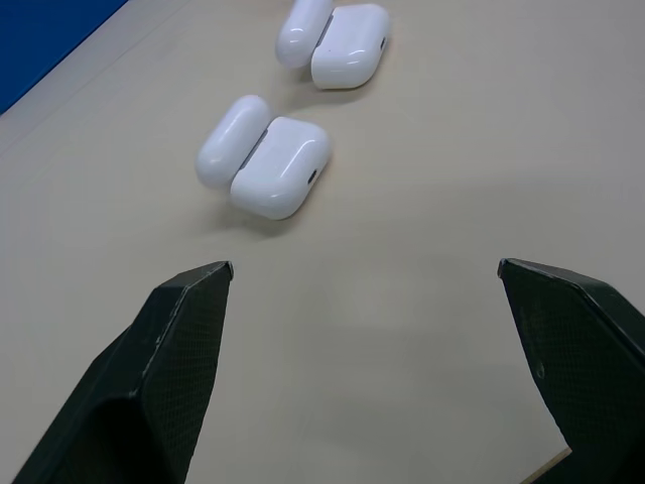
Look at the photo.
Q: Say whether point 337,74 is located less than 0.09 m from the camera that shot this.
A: No.
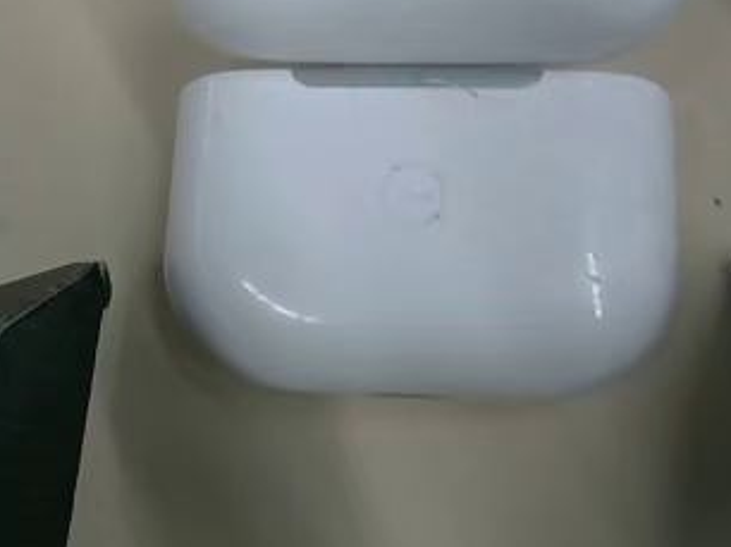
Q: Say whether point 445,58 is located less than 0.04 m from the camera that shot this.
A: No.
